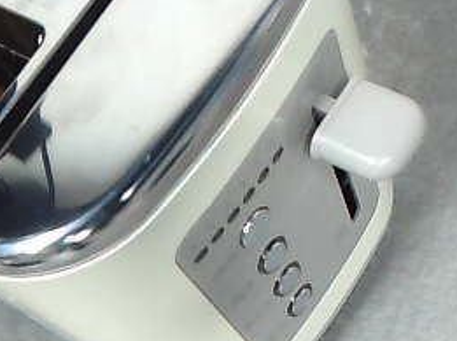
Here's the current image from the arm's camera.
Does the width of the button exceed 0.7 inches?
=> yep
